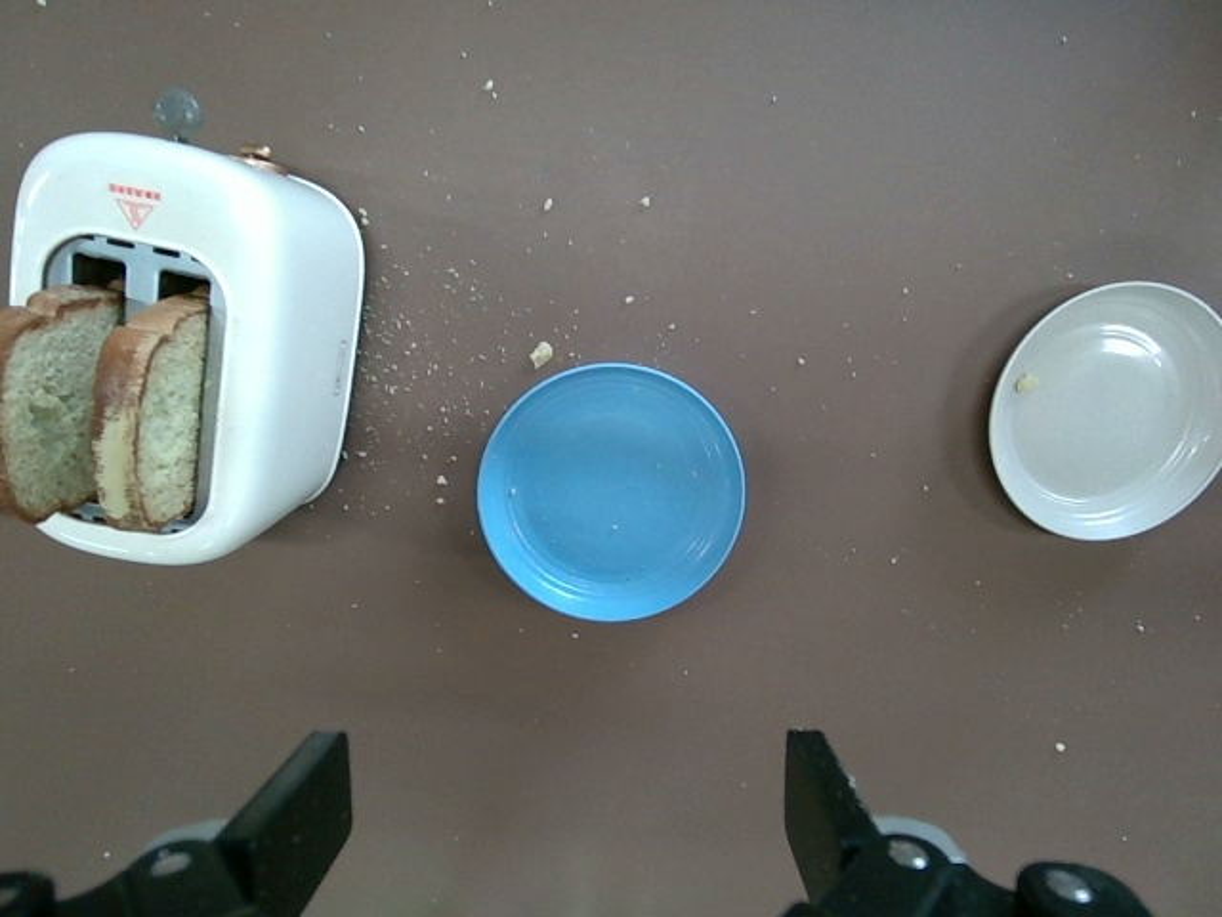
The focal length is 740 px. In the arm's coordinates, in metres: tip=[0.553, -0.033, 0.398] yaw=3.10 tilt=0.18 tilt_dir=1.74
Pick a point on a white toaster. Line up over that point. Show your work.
White toaster: pixel (270, 287)
Where the gripper would land: (582, 412)
Gap right in the image ≈ -0.156 m
Gap up in the image ≈ 0.098 m
Image right, in the arm's axes = (cos(yaw), sin(yaw)) = (cos(3.10), sin(3.10)) = (-0.999, 0.042)
Image up, in the arm's axes = (-sin(yaw), cos(yaw)) = (-0.042, -0.999)
Move = gap right · image right + gap up · image up = -0.156 · (-0.999, 0.042) + 0.098 · (-0.042, -0.999) = (0.152, -0.104) m
Goal = tip + move = (0.553, -0.033) + (0.152, -0.104) = (0.705, -0.137) m
Length of the move = √(0.152² + (-0.104)²) = 0.184 m
Lined up before moving (within 0.02 m)? 0.184 ≥ 0.02, so no
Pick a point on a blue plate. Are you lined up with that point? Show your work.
Blue plate: pixel (611, 490)
Where the gripper would land: (582, 412)
Gap right in the image ≈ 0.022 m
Gap up in the image ≈ -0.061 m
Image right, in the arm's axes = (cos(yaw), sin(yaw)) = (cos(3.10), sin(3.10)) = (-0.999, 0.042)
Image up, in the arm's axes = (-sin(yaw), cos(yaw)) = (-0.042, -0.999)
Move = gap right · image right + gap up · image up = 0.022 · (-0.999, 0.042) + (-0.061) · (-0.042, -0.999) = (-0.019, 0.062) m
Goal = tip + move = (0.553, -0.033) + (-0.019, 0.062) = (0.534, 0.029) m
Length of the move = √((-0.019)² + 0.062²) = 0.065 m
Lined up (within 0.02 m)? 0.065 ≥ 0.02, so no
